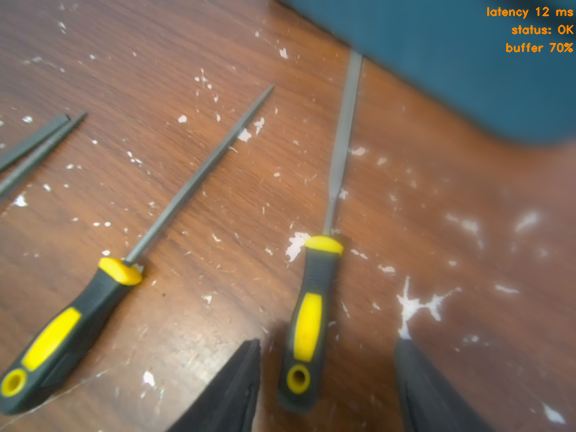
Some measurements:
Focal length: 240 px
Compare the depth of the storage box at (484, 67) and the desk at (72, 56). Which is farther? Looks like the desk.
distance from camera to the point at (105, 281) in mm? Roughly 118 millimetres from the viewpoint.
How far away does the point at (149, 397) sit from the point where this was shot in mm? About 109 millimetres from the camera.
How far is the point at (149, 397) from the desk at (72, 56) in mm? About 218 millimetres, straight-line.
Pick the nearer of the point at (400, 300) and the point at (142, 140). Closer: the point at (400, 300)
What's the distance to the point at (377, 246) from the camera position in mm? About 111 millimetres.
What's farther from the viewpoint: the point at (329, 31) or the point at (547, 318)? Farther: the point at (329, 31)
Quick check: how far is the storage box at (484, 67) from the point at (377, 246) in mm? About 83 millimetres, straight-line.
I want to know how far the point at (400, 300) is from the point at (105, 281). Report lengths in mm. My estimate is 132 millimetres.
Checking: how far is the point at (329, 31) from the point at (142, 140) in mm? About 131 millimetres apart.
